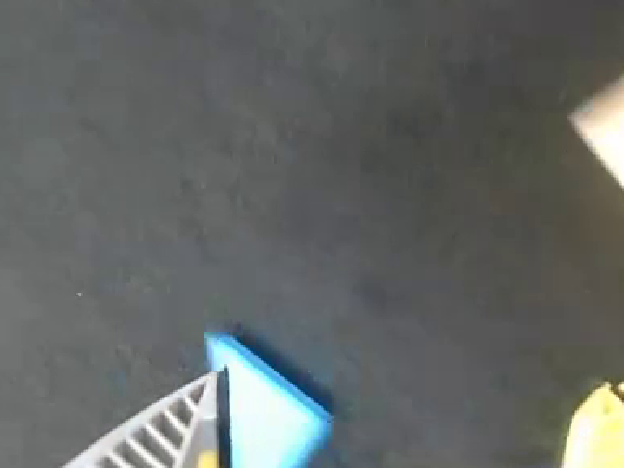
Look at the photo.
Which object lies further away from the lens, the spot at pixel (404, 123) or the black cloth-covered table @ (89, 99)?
black cloth-covered table @ (89, 99)
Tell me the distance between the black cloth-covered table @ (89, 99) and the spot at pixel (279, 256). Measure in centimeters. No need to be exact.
7
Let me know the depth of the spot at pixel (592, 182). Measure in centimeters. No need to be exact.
16
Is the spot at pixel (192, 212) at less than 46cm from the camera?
Yes.
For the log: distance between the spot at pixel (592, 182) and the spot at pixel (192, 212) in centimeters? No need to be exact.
9
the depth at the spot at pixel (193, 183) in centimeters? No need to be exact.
19
